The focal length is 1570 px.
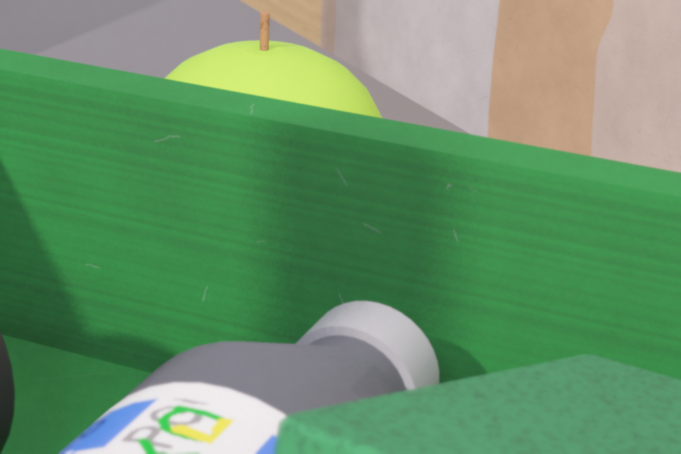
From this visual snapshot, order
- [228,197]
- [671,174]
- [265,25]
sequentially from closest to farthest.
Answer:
[671,174]
[228,197]
[265,25]

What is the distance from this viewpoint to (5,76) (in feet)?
1.224

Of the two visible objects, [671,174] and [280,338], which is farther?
[280,338]

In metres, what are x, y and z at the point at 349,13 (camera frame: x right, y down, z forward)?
(0.006, -0.132, 0.973)

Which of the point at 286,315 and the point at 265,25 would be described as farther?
the point at 265,25

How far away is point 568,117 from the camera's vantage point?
2.601ft

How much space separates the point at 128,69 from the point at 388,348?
12.89 inches

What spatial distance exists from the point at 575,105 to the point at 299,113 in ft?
1.487

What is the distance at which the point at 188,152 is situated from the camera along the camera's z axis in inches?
14.17

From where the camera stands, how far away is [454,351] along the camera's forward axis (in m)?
0.350

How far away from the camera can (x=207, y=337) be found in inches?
14.83

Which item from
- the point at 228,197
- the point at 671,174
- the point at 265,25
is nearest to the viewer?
the point at 671,174

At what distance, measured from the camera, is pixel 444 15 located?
0.878 meters

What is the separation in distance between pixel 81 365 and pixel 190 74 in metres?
0.084

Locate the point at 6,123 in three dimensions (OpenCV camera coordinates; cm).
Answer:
(-8.1, -2.5, 37.8)

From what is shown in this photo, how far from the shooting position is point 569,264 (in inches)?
13.05

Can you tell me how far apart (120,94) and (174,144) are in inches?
0.67

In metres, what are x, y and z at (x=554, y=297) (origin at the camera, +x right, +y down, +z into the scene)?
(0.046, 0.015, 0.336)

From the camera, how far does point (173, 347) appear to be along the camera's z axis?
0.382m

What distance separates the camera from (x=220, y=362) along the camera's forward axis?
0.272 metres

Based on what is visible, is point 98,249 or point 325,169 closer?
point 325,169

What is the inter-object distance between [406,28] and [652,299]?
605 millimetres
